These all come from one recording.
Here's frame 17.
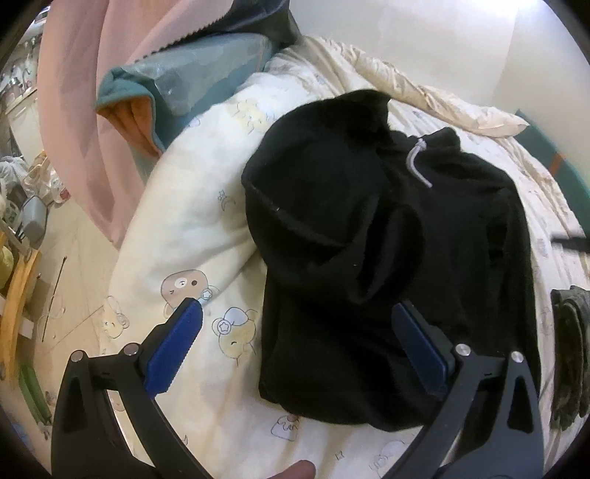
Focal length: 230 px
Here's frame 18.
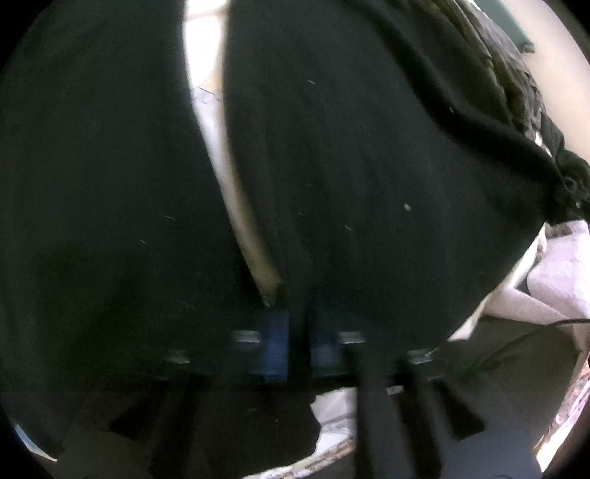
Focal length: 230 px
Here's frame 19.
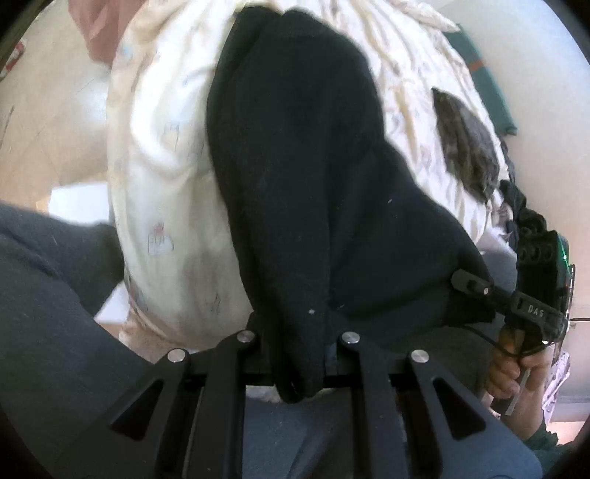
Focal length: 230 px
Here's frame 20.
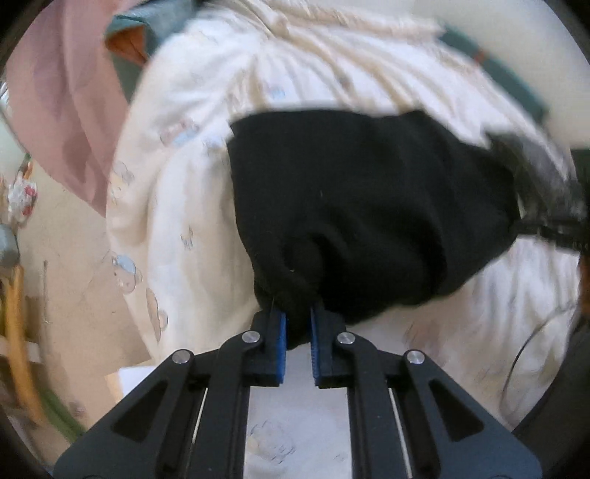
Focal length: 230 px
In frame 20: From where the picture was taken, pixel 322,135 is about 7.6 inches away.
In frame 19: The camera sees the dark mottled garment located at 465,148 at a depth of 16.4 inches.
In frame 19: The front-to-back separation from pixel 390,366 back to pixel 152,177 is 4.7 inches.
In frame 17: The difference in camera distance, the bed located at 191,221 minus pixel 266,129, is -2.2 inches.
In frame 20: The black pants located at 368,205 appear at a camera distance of 6.0 inches.
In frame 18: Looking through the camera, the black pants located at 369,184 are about 5.1 inches away.
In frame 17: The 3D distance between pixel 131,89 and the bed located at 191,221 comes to 5.3 inches.
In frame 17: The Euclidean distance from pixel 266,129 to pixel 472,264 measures 12.4 inches.
